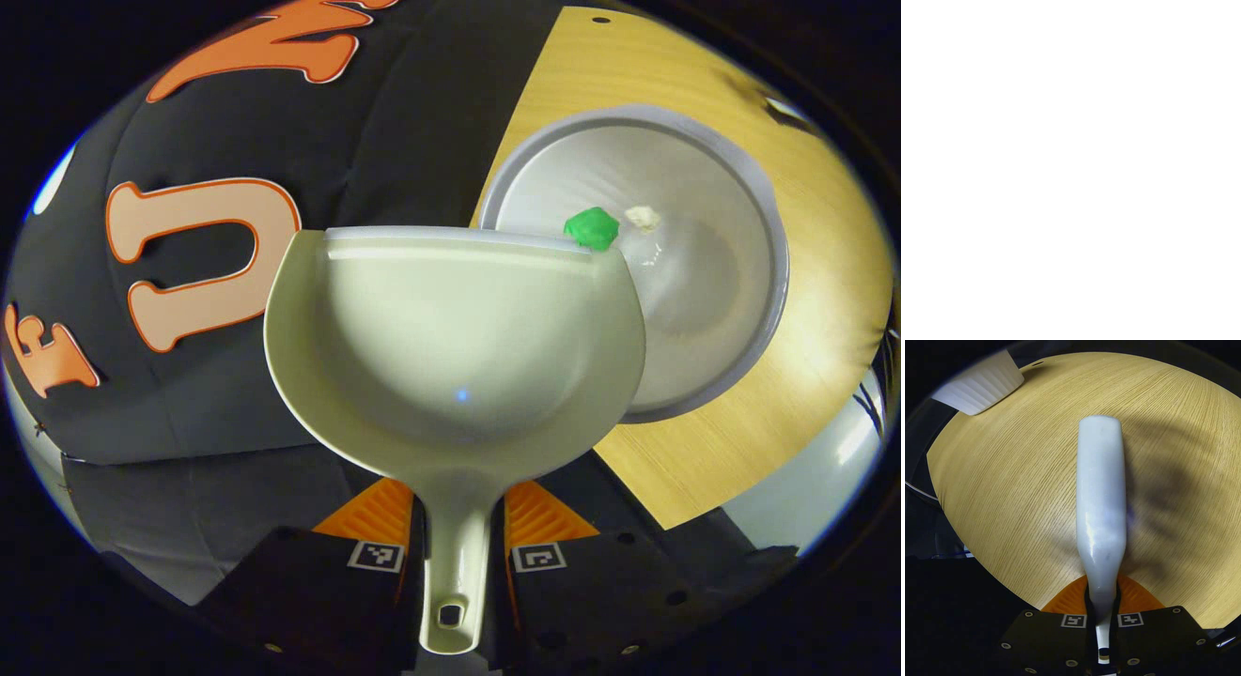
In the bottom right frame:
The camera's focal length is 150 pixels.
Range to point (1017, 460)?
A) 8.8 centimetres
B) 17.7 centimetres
B) 17.7 centimetres

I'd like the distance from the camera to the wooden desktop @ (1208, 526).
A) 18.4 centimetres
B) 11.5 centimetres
B) 11.5 centimetres

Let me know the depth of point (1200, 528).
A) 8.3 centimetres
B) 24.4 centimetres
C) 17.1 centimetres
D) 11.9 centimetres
D) 11.9 centimetres

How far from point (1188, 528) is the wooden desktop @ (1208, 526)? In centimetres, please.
2.6 centimetres.

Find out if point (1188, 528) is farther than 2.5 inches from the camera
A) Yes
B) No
A) Yes

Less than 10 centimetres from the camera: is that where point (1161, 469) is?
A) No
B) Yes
A) No

